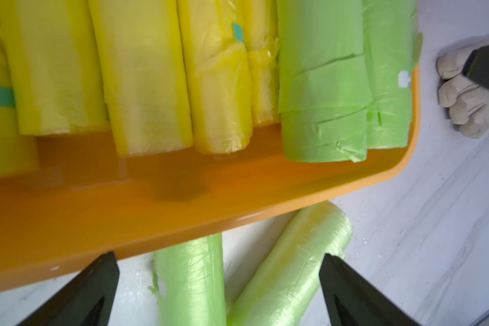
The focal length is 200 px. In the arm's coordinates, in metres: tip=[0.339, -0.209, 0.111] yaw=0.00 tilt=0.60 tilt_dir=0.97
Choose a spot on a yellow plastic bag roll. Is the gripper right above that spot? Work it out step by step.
Yellow plastic bag roll: pixel (46, 32)
Where the gripper would land: (192, 215)
Gap right in the image ≈ -0.084 m
Gap up in the image ≈ 0.107 m
Image right, in the arm's axes = (cos(yaw), sin(yaw)) = (cos(0.00), sin(0.00)) = (1.000, 0.000)
Image up, in the arm's axes = (-sin(yaw), cos(yaw)) = (0.000, 1.000)
Move = gap right × image right + gap up × image up = -0.084 × (1.000, 0.000) + 0.107 × (0.000, 1.000) = (-0.084, 0.107) m
New position = tip + move = (0.339, -0.209) + (-0.084, 0.107) = (0.255, -0.102) m
Length of the move = √((-0.084)² + 0.107²) = 0.136 m
Lined up (within 0.02 m)? 0.136 ≥ 0.02, so no
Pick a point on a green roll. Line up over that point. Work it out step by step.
Green roll: pixel (268, 309)
Where the gripper would land: (192, 215)
Gap right in the image ≈ 0.055 m
Gap up in the image ≈ -0.068 m
Image right, in the arm's axes = (cos(yaw), sin(yaw)) = (cos(0.00), sin(0.00)) = (1.000, 0.000)
Image up, in the arm's axes = (-sin(yaw), cos(yaw)) = (0.000, 1.000)
Move = gap right × image right + gap up × image up = 0.055 × (1.000, 0.000) + (-0.068) × (0.000, 1.000) = (0.055, -0.068) m
New position = tip + move = (0.339, -0.209) + (0.055, -0.068) = (0.394, -0.277) m
Length of the move = √(0.055² + (-0.068)²) = 0.087 m
Lined up before the move (within 0.02 m)? 0.087 ≥ 0.02, so no
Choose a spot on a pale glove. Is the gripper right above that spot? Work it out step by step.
Pale glove: pixel (468, 108)
Where the gripper would land: (192, 215)
Gap right in the image ≈ 0.419 m
Gap up in the image ≈ 0.115 m
Image right, in the arm's axes = (cos(yaw), sin(yaw)) = (cos(0.00), sin(0.00)) = (1.000, 0.000)
Image up, in the arm's axes = (-sin(yaw), cos(yaw)) = (0.000, 1.000)
Move = gap right × image right + gap up × image up = 0.419 × (1.000, 0.000) + 0.115 × (0.000, 1.000) = (0.419, 0.115) m
New position = tip + move = (0.339, -0.209) + (0.419, 0.115) = (0.758, -0.094) m
Length of the move = √(0.419² + 0.115²) = 0.434 m
Lined up (within 0.02 m)? 0.434 ≥ 0.02, so no
